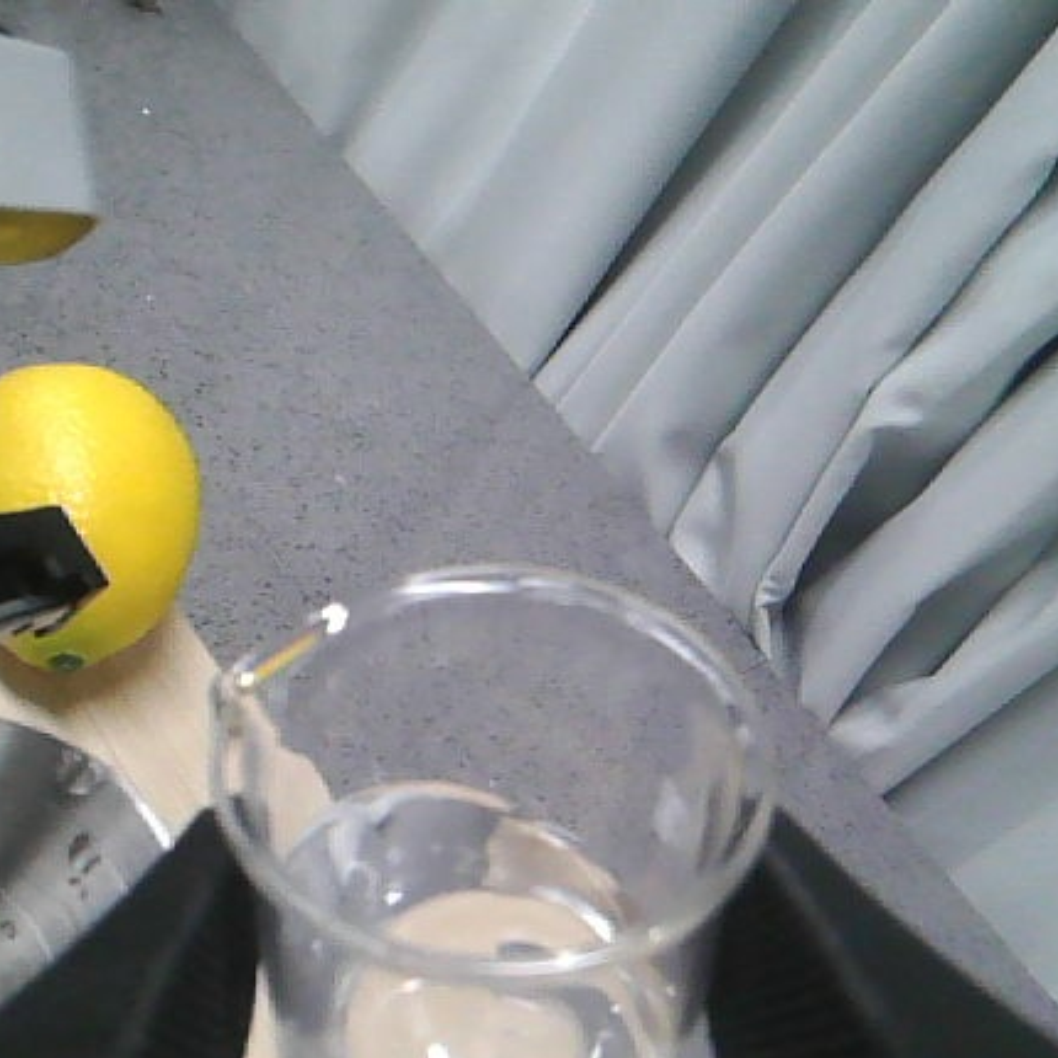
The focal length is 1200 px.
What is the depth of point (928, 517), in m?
0.542
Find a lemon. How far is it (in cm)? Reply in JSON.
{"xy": [77, 436], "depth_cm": 30.1}
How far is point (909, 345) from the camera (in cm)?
53.2
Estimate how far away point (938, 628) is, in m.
0.566
